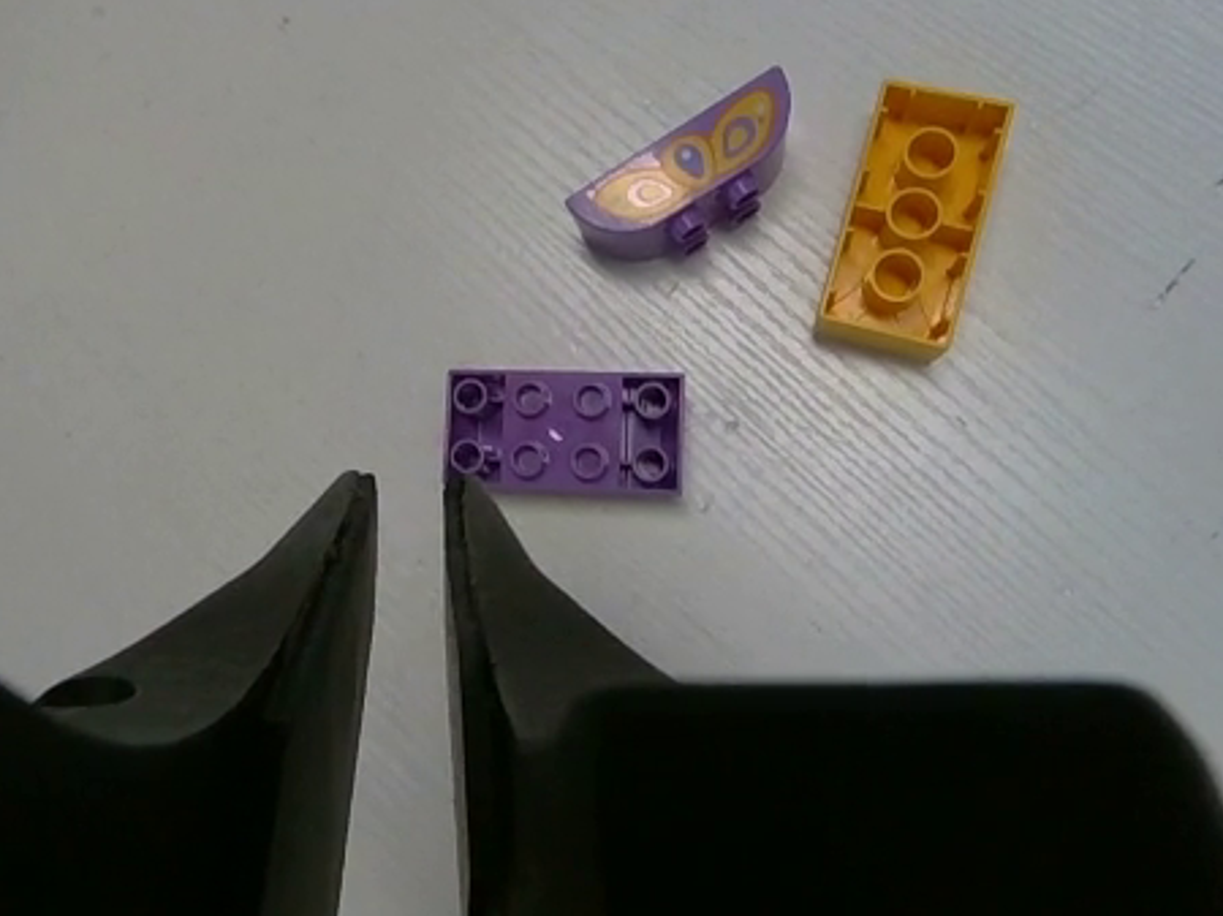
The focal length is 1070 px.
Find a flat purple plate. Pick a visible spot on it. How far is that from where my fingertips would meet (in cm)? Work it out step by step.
Where the fingertips would meet: at (409, 499), depth ≈ 14.9 cm
Flat purple plate: at (569, 430), depth ≈ 28.1 cm
Forward = object depth - fingertip depth = 28.1 - 14.9 = 13.2 cm
Right of the fingertips ≈ 3.7 cm
Down from the fingertips ≈ -0.3 cm
Straight-line distance = √(forward² + right² + down²) = √(13.2² + 3.7² + (-0.3)²) = 13.7 cm
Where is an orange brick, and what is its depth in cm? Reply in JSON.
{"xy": [917, 221], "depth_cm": 27.3}
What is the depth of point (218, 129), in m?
0.341
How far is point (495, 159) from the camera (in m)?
0.315
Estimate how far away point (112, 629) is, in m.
0.328
